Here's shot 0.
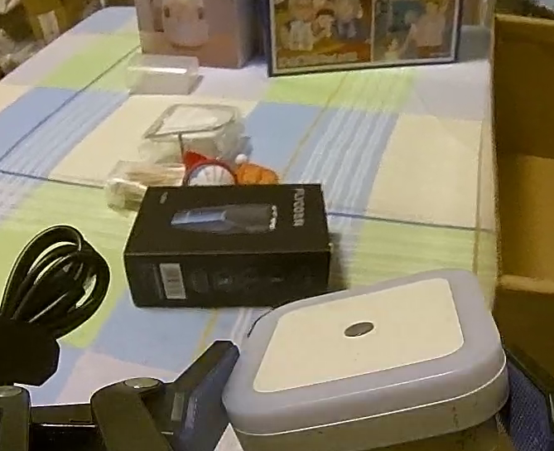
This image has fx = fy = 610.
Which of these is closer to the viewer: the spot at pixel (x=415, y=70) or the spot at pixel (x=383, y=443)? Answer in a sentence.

It looks like the spot at pixel (x=383, y=443) is nearer.

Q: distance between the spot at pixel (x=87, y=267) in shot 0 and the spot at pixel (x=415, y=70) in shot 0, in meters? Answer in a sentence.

I'd say 0.539 metres.

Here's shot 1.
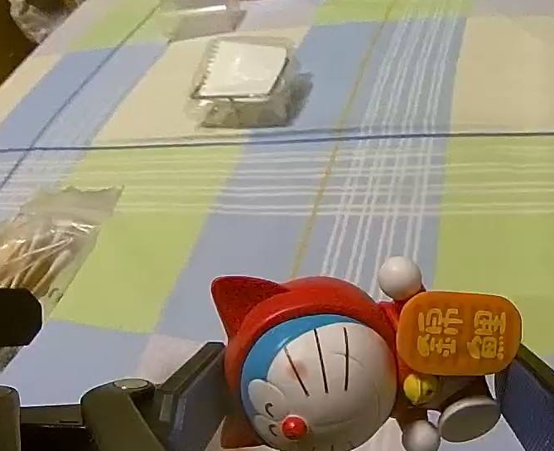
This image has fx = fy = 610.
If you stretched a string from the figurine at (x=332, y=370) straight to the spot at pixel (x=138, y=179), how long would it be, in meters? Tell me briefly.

About 0.349 metres.

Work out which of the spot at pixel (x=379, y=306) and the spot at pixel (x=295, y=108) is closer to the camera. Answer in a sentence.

That's the spot at pixel (x=379, y=306).

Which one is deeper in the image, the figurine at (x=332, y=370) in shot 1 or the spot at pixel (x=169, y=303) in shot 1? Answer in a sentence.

The spot at pixel (x=169, y=303) in shot 1 is further.

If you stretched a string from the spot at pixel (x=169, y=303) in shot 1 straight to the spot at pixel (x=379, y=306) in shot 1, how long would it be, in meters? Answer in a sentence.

It comes to 0.231 metres.

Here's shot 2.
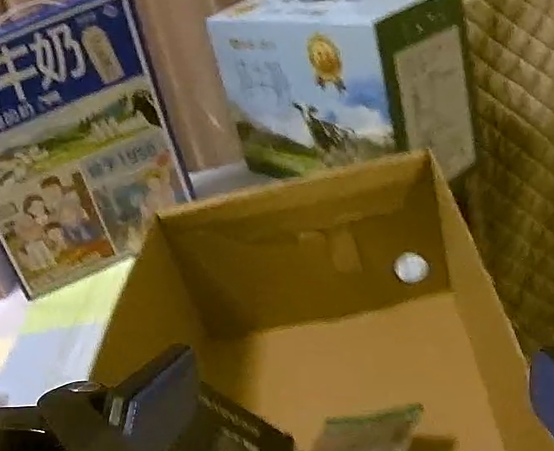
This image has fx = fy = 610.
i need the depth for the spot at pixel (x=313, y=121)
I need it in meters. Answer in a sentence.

The camera is 0.618 metres from the spot at pixel (x=313, y=121).

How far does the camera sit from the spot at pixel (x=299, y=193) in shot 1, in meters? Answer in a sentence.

It's roughly 0.385 metres from the lens.

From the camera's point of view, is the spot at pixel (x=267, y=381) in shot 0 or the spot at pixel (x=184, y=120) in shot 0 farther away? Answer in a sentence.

That would be the spot at pixel (x=184, y=120) in shot 0.

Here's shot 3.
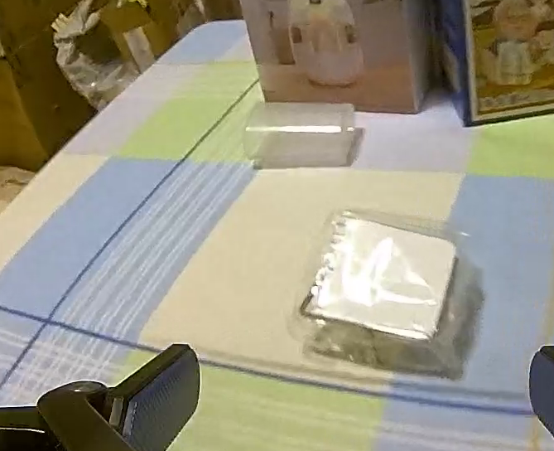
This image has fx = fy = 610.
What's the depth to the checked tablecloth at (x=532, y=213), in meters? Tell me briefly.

Somewhere near 0.339 metres.

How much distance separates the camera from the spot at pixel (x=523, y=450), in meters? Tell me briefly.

About 0.230 metres from the camera.

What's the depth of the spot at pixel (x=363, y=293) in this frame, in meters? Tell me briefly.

About 0.278 metres from the camera.

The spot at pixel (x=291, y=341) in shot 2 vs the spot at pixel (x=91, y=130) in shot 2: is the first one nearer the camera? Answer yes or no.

Yes.

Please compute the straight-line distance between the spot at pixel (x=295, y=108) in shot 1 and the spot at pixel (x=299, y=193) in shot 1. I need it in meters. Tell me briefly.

Around 0.098 metres.

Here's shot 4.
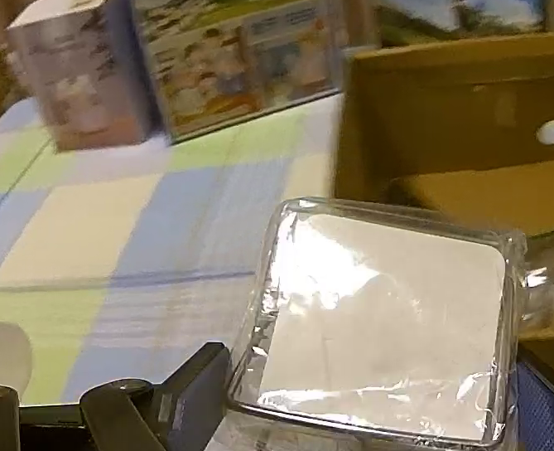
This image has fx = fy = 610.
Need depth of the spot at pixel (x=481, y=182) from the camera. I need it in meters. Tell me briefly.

Close to 0.530 metres.

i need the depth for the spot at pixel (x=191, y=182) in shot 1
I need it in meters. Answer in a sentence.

That's 0.421 metres.

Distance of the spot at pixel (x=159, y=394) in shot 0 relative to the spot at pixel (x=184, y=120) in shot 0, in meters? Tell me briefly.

Around 0.436 metres.

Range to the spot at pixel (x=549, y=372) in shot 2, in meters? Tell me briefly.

0.108 metres, roughly.

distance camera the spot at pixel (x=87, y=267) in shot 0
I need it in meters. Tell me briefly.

Approximately 0.205 metres.

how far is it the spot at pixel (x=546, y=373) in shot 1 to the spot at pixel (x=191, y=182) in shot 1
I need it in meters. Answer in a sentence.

They're about 0.335 metres apart.

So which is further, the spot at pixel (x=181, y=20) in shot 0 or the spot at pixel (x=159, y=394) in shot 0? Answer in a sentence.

The spot at pixel (x=181, y=20) in shot 0 is the more distant one.

